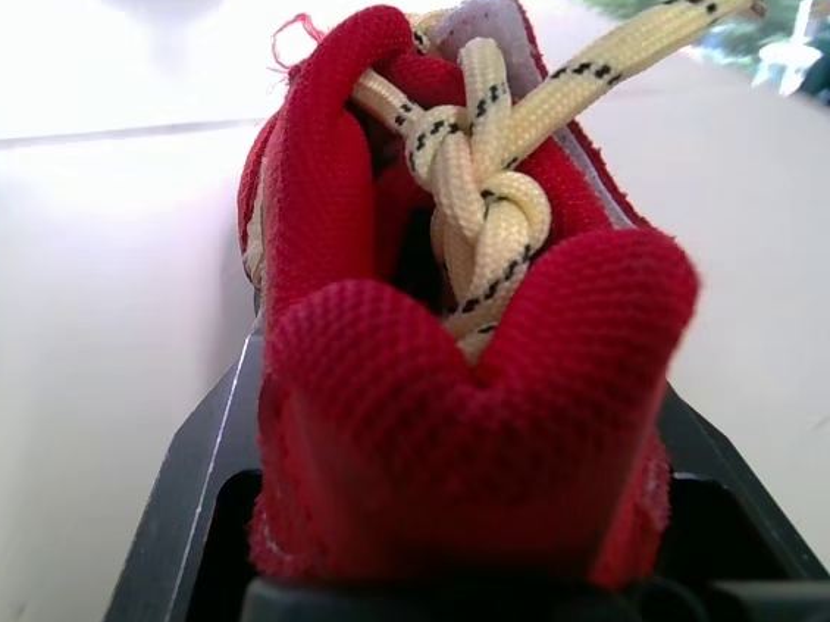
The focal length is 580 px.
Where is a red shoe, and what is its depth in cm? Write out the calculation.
Position in the image: (416, 463)
Edge pixels: (263, 292), (694, 301)
Apparent size = √((694 − 263)² + (301 − 292)²) = 431 px
Actual size ≈ 4.3 cm
Distance = focal length × actual size ÷ apparent size = 580 × 4.3 ÷ 431 = 5.8 cm
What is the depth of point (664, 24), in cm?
6.5
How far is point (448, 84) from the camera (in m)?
0.073
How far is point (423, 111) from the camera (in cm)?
7.1
